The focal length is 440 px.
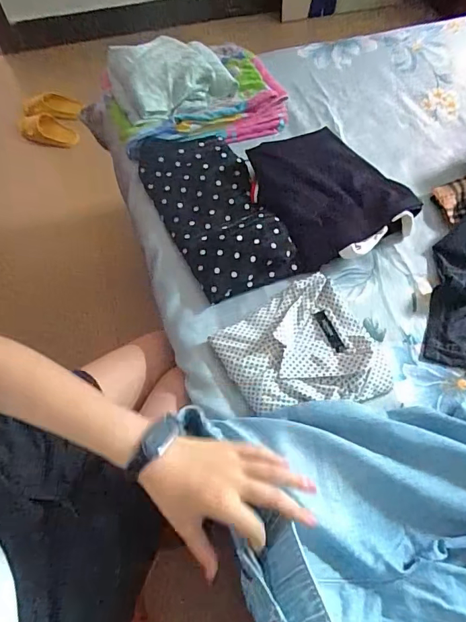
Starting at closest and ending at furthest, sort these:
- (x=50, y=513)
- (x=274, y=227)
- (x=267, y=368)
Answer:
(x=50, y=513), (x=267, y=368), (x=274, y=227)

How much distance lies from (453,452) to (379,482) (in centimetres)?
9.7

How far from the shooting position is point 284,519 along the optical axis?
403 millimetres

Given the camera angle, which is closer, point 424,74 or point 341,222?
point 341,222

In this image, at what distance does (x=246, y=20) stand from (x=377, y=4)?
671 millimetres

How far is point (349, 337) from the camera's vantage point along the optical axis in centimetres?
63.2

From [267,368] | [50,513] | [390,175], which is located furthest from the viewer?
[390,175]

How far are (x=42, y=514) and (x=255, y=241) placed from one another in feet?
1.470

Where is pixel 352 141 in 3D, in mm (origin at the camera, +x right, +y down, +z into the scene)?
(234, -331, 826)

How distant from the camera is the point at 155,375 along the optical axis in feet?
2.304

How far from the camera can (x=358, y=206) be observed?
2.370 ft

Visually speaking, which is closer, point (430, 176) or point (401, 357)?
point (401, 357)

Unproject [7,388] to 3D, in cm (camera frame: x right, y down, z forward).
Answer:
(-20.5, 6.9, 41.0)

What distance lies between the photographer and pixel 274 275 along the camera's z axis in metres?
0.686

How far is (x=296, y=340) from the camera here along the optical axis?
61.7 centimetres

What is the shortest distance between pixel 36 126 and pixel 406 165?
4.096 ft

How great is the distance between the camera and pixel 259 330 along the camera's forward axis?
2.077ft

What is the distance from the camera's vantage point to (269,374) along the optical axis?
1.980 feet

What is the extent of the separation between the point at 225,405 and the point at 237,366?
0.183 ft

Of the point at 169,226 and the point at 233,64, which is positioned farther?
the point at 233,64

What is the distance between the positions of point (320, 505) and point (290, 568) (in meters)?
0.164

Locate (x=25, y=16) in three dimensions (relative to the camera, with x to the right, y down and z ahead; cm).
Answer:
(-89.8, -127.7, 183.9)

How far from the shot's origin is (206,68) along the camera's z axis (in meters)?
0.803
